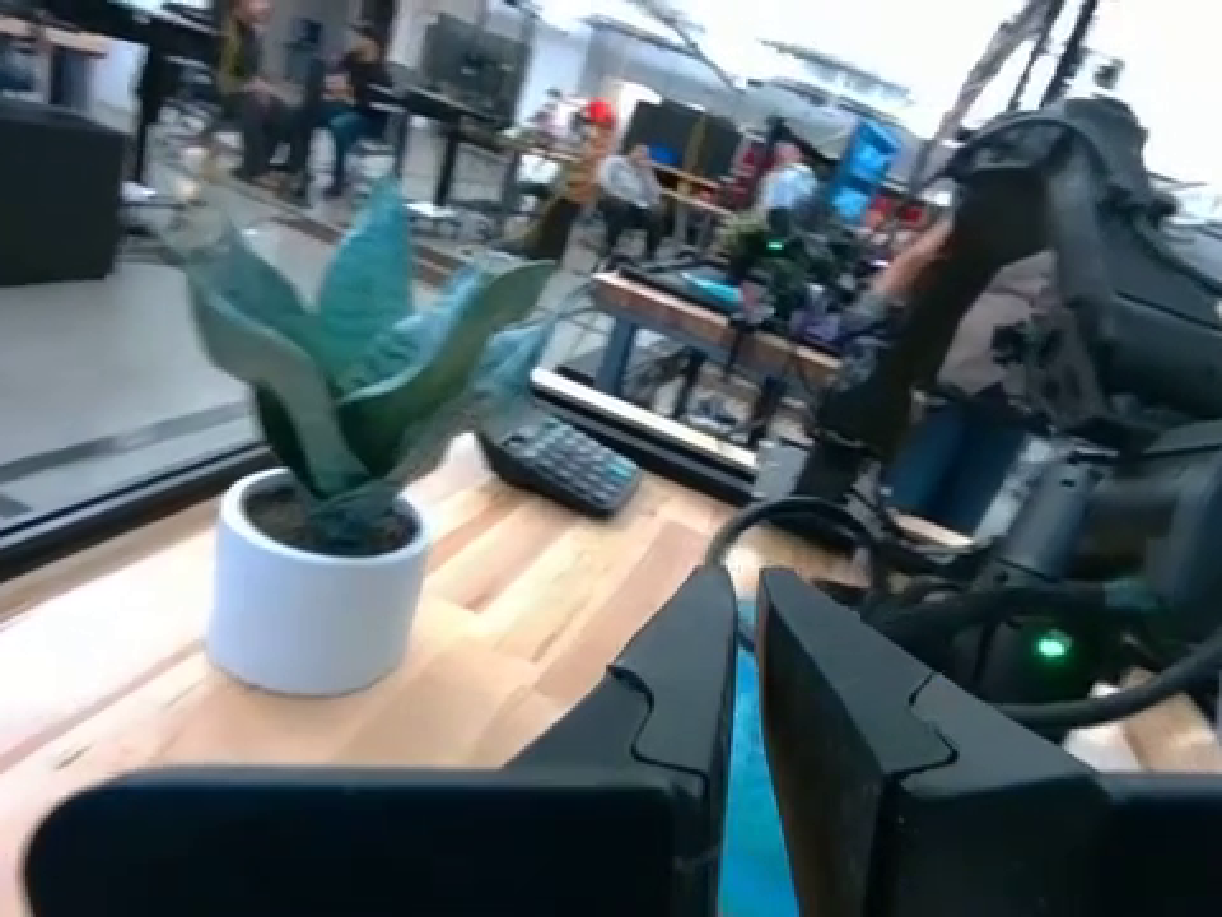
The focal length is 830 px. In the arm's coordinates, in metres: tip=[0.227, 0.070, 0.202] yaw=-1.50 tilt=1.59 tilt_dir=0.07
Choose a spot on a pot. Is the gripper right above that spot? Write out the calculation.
Pot: at (311, 610)
Where the gripper would land: below the image
Offset right in the image ≈ -0.129 m
Offset up in the image ≈ 0.231 m
Image right, in the arm's axes = (cos(yaw), sin(yaw)) = (cos(-1.50), sin(-1.50)) = (0.071, -0.997)
Image up, in the arm's axes = (-sin(yaw), cos(yaw)) = (0.997, 0.071)
Move = offset right × image right + offset up × image up = -0.129 × (0.071, -0.997) + 0.231 × (0.997, 0.071) = (0.221, 0.145) m
Goal = tip + move = (0.227, 0.070) + (0.221, 0.145) = (0.448, 0.215) m
Length of the move = √(0.221² + 0.145²) = 0.264 m
Lined up (within 0.02 m)? 0.264 ≥ 0.02, so no
